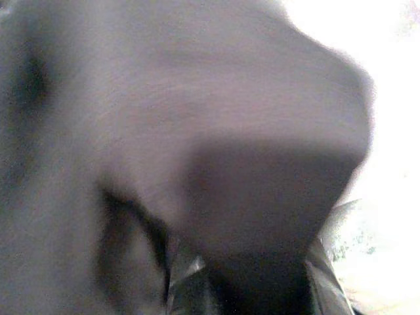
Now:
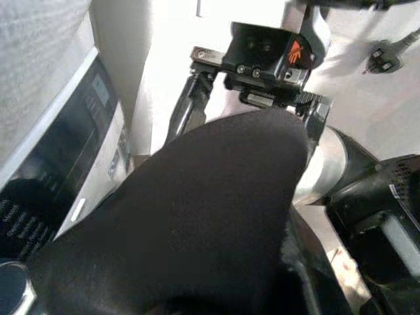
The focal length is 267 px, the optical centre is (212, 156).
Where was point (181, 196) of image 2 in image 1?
moved
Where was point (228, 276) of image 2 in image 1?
moved
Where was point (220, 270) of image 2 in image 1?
moved
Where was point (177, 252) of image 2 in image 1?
moved
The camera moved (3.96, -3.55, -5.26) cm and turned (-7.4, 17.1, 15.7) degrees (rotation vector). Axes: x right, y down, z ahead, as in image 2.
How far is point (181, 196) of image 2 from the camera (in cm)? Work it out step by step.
Match in image 1: it moved, so can't triangulate
Estimated depth ≈ 6.8 cm
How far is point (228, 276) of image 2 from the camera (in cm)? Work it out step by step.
Match in image 1: it moved, so can't triangulate
Estimated depth ≈ 6.2 cm
